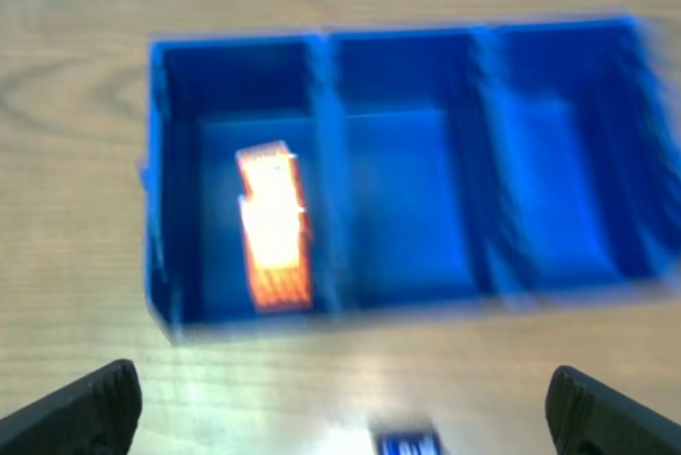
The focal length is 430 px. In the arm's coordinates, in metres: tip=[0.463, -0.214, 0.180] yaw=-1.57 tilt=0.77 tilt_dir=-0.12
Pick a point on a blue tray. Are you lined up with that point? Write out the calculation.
Blue tray: at (478, 135)
Going straight down, the gripper lands at: (316, 373)
Gap right in the image ≈ 0.093 m
Gap up in the image ≈ 0.145 m
Image right, in the arm's axes = (cos(yaw), sin(yaw)) = (cos(-1.57), sin(-1.57)) = (0.001, -1.000)
Image up, in the arm's axes = (-sin(yaw), cos(yaw)) = (1.000, 0.001)
Move = gap right × image right + gap up × image up = 0.093 × (0.001, -1.000) + 0.145 × (1.000, 0.001) = (0.145, -0.093) m
Target = tip + move = (0.463, -0.214) + (0.145, -0.093) = (0.608, -0.307) m
Length of the move = √(0.145² + (-0.093)²) = 0.172 m
Lined up (within 0.02 m)? 0.172 ≥ 0.02, so no
